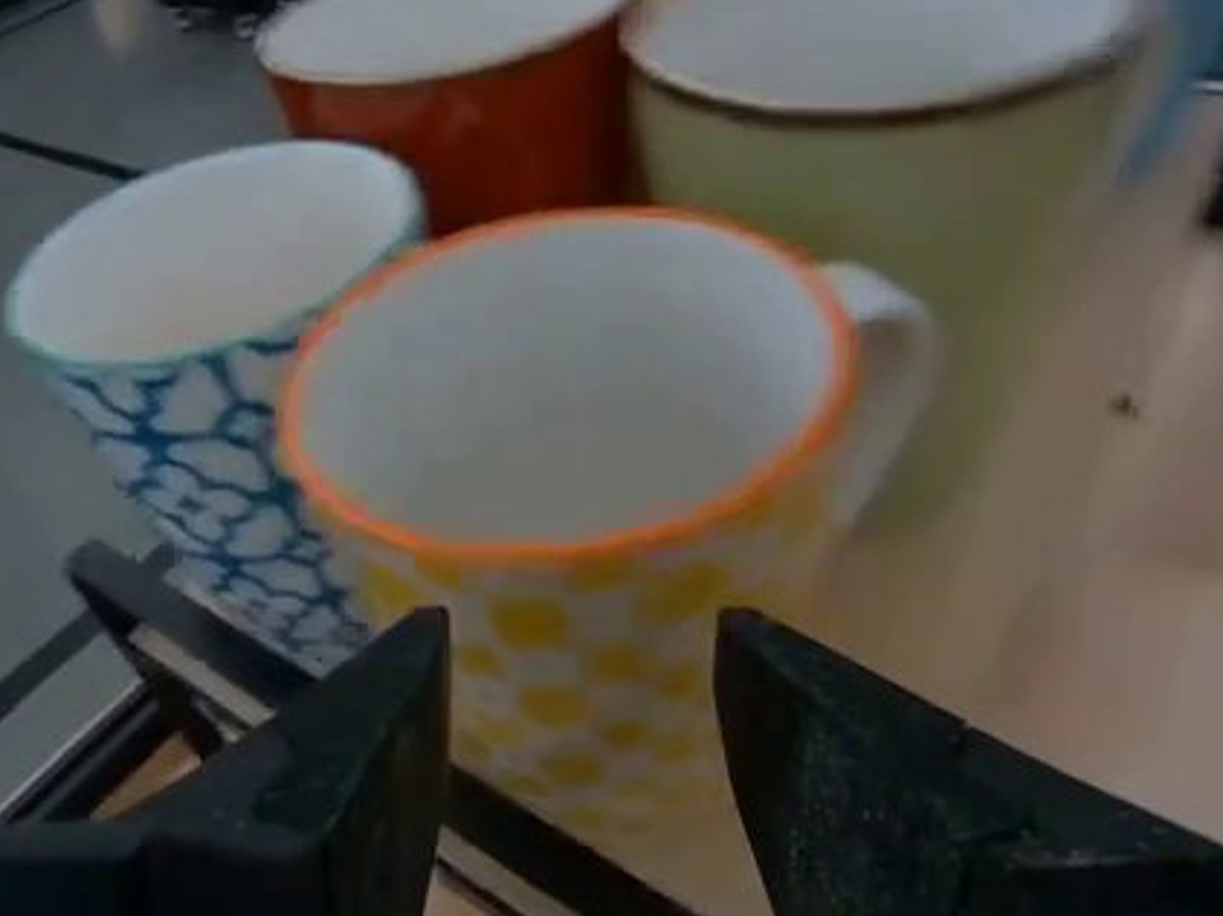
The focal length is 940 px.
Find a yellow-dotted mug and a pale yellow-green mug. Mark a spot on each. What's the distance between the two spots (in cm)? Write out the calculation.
Yellow-dotted mug: pixel (607, 398), depth ≈ 17.0 cm
Pale yellow-green mug: pixel (891, 105), depth ≈ 15.6 cm
Gap across the image ≈ 6.7 cm
Depth gap = 17.0 - 15.6 = 1.4 cm
Distance = sqrt(gap across the image^2 + depth gap^2) = sqrt(6.7^2 + 1.4^2) = 6.8 cm
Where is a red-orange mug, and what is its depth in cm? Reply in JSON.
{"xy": [444, 65], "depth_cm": 19.3}
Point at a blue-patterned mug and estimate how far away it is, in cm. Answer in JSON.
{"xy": [175, 285], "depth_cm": 18.2}
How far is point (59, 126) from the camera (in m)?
3.266
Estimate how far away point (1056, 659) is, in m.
0.368
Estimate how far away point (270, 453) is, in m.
0.172
